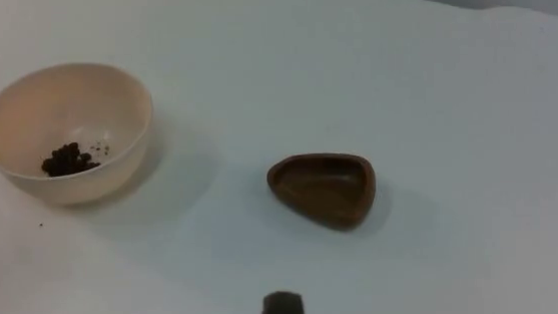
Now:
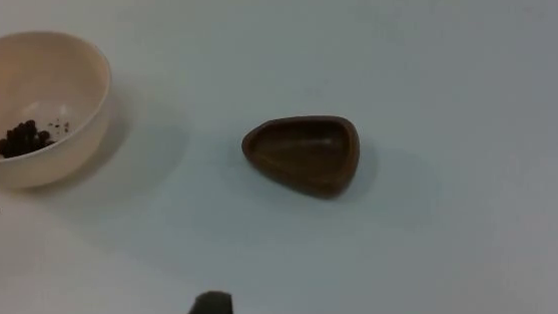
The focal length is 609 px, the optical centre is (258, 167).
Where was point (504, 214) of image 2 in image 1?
[507, 254]
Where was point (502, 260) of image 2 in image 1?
[504, 297]
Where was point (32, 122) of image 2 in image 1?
[75, 145]
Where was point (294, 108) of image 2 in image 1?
[316, 145]
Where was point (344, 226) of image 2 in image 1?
[358, 257]
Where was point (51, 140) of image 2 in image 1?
[93, 162]
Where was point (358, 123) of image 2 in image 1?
[375, 163]
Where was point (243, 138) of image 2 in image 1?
[269, 171]
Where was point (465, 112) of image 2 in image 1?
[475, 158]
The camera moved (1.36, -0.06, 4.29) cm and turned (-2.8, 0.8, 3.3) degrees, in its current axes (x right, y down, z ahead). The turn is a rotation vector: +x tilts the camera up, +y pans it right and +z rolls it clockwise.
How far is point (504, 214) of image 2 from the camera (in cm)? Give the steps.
In image 1: (507, 254)
Lens distortion: small
With the camera's turn undone = (507, 254) rotated by (2.8, -0.8, -3.3) degrees = (500, 209)
Parallax in y = 209 − 214 = -5 px, too small to triangulate
Estimated depth ≈ 46.4 cm
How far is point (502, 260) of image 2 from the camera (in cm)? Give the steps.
In image 1: (504, 297)
Lens distortion: small
With the camera's turn undone = (504, 297) rotated by (2.8, -0.8, -3.3) degrees = (498, 252)
Parallax in y = 252 − 260 = -8 px, too small to triangulate
Estimated depth ≈ 43.9 cm
